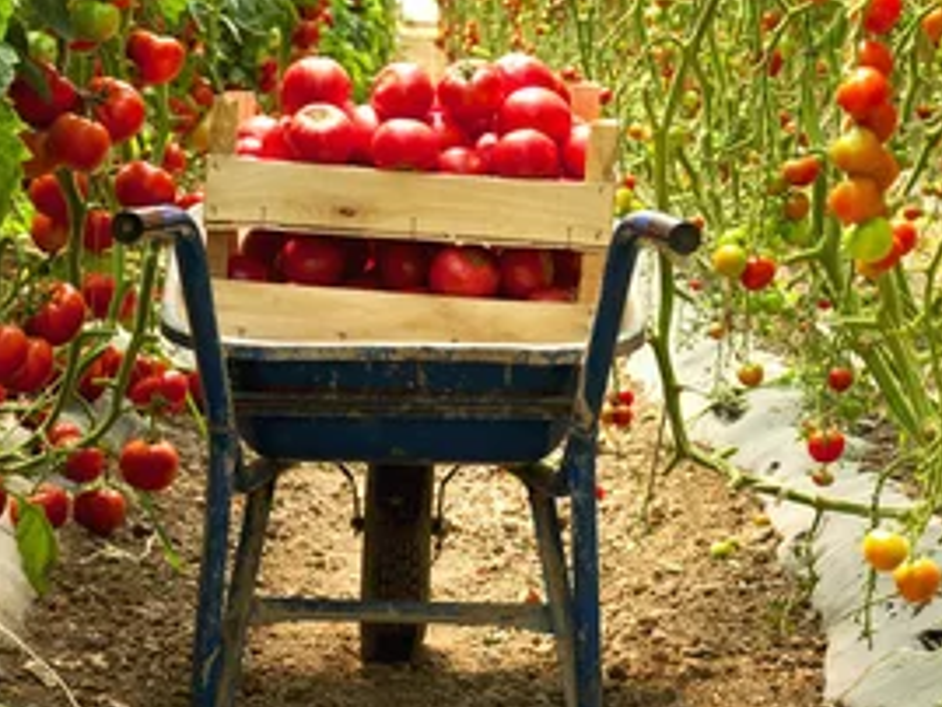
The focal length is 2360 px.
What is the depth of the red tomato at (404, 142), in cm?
364.6
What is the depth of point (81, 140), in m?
2.564
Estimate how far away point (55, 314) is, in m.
2.920
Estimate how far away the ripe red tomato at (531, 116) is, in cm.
379.1
